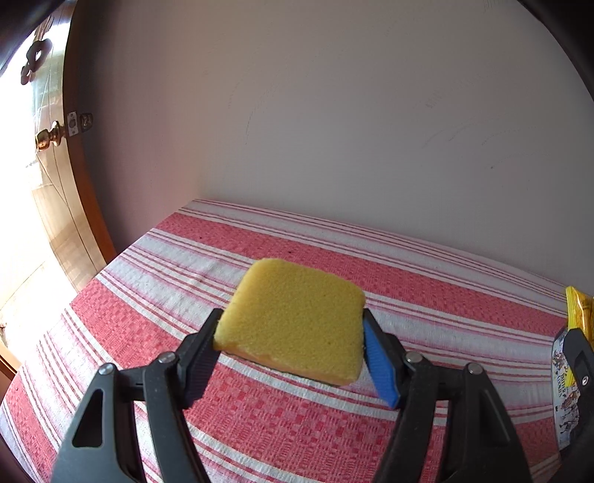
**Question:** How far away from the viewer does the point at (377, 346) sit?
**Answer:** 81 mm

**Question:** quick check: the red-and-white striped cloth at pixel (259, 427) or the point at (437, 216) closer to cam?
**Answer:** the red-and-white striped cloth at pixel (259, 427)

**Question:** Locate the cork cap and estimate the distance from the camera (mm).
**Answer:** no cork cap in view

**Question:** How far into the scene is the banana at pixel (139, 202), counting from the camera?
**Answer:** no banana in view

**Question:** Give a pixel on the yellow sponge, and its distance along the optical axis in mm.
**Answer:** (297, 304), 99 mm

